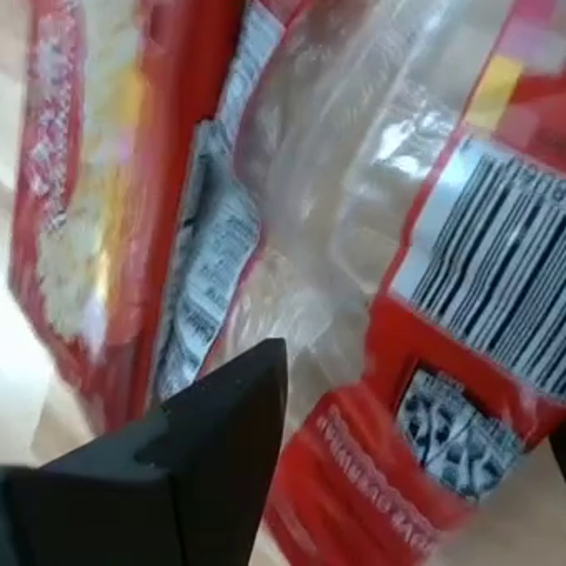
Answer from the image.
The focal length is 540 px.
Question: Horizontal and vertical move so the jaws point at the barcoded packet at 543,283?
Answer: right: 1.3 cm; up: 2.8 cm

